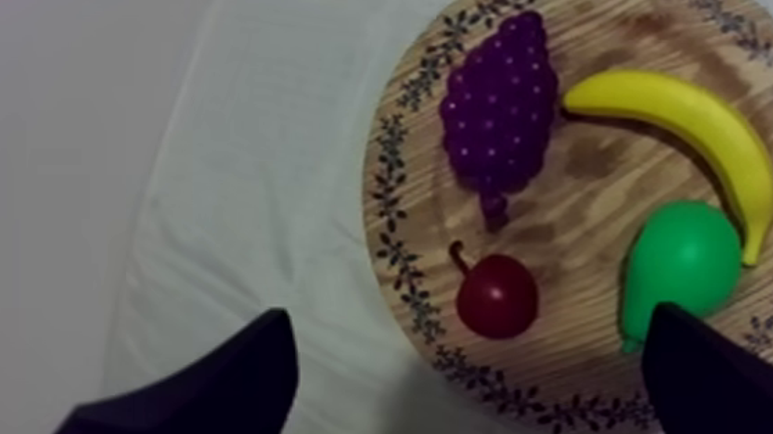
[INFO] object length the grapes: 13 centimeters.
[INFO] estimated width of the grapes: 7 centimeters.
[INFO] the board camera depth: 34 centimeters.
